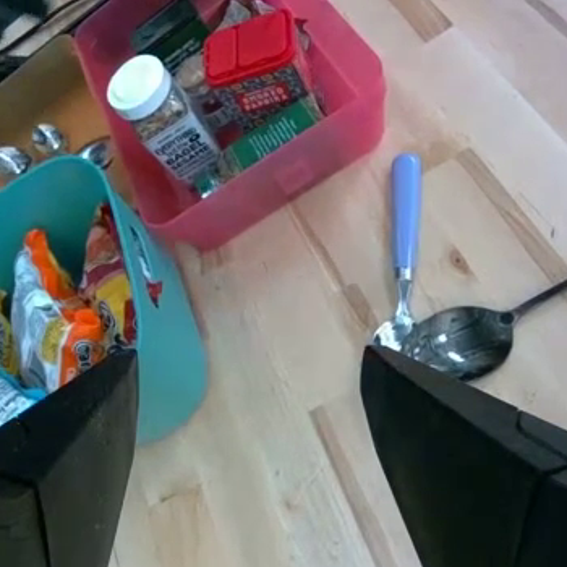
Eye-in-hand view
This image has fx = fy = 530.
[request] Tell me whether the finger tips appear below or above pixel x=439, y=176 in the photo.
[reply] Below.
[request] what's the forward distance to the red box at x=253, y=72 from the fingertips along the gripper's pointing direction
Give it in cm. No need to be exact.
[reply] 29 cm.
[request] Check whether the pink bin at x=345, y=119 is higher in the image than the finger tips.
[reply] Yes.
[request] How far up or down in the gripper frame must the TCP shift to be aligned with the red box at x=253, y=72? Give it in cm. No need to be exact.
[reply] Up 7 cm.
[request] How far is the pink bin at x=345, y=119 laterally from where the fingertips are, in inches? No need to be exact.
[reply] Right 3 in.
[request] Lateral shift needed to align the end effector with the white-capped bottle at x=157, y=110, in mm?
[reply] Left 48 mm.
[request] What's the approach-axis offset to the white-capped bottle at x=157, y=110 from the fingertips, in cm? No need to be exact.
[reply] 29 cm.
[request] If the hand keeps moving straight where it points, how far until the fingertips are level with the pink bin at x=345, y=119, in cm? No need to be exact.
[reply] 27 cm.
